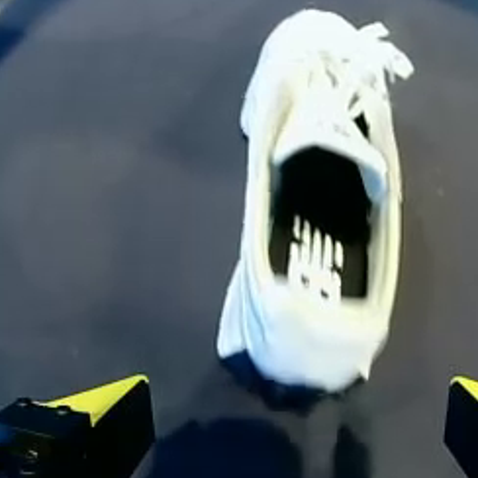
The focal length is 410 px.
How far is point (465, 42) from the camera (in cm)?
39.7
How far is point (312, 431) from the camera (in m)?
0.228
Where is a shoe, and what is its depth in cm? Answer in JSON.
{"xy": [328, 283], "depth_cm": 22.8}
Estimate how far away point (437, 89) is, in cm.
35.7
